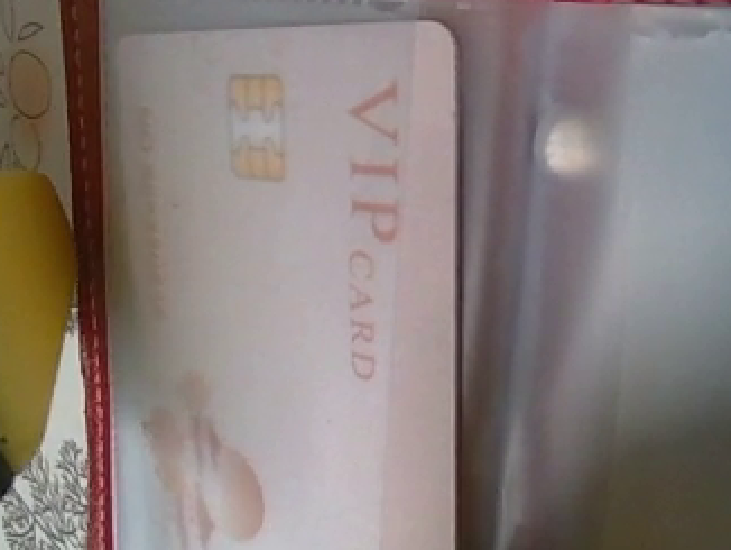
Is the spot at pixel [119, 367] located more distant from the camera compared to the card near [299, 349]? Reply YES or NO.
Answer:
YES.
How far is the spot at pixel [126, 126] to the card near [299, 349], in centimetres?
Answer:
4.3 centimetres.
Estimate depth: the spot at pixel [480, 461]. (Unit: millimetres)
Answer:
94 millimetres.
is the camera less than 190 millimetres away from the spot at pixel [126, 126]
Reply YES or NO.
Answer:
YES.
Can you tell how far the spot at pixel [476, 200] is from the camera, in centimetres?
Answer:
8.8 centimetres.
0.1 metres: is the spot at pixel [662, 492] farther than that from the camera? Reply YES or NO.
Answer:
NO.
